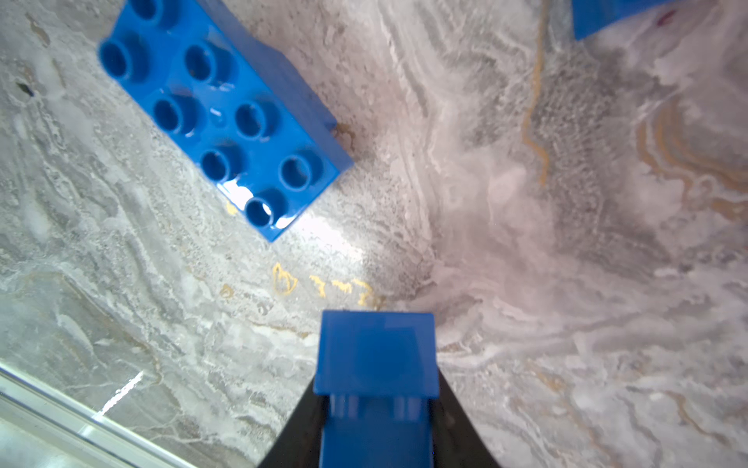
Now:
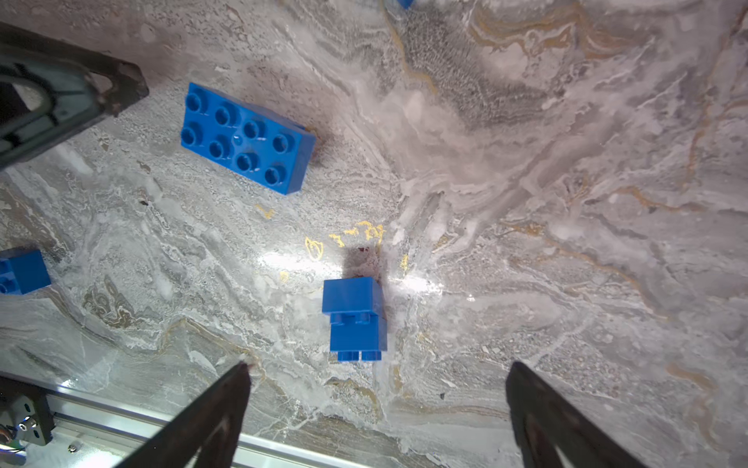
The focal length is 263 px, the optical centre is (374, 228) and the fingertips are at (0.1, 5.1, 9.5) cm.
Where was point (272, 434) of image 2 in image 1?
[150, 435]
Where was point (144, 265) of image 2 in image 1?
[8, 179]
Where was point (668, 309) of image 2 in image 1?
out of view
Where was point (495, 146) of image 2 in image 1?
[573, 284]
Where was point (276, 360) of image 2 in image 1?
[181, 371]
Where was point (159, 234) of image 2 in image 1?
[45, 149]
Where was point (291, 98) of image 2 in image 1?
[336, 68]
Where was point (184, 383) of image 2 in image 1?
[41, 344]
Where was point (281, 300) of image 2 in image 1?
[212, 316]
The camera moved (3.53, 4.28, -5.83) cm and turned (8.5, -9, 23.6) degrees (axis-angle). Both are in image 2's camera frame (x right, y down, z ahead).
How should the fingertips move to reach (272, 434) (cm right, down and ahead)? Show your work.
Match in image 1: (150, 435)
Lens distortion: small
Without the rotation = (150, 435) rotated by (-8.5, 9, -23.6) degrees = (294, 555)
Parallax in y = 555 - 434 = 121 px
Pixels from centre = 555 - 228 = 327 px
Depth = (focal length × move down - pixels from centre × move ahead) / parallax = (263 × 4.28 - 327 × (-5.83)) / 121 = (1125.64 - (-1906.41)) / 121 = 3032.05 / 121 = 25.1 cm
Right of the camera ≈ -9.8 cm
Down from the camera ≈ 18.3 cm
Offset = (right, down, depth) - fingertips = (-9.8, 18.3, 25.1) - (0.1, 5.1, 9.5) = (-9.9, 13.2, 15.6) cm
Would the fingertips close on that exact spot? no
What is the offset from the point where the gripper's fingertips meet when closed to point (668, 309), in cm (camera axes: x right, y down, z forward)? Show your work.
Match in image 1: out of view, so can't triangulate
Depth ≈ 16.2 cm
Right of the camera ≈ 18.2 cm
Down from the camera ≈ 4.7 cm
Offset = (right, down, depth) - fingertips = (18.2, 4.7, 16.2) - (0.1, 5.1, 9.5) = (18.1, -0.4, 6.7) cm
Would the fingertips close on that exact spot? no
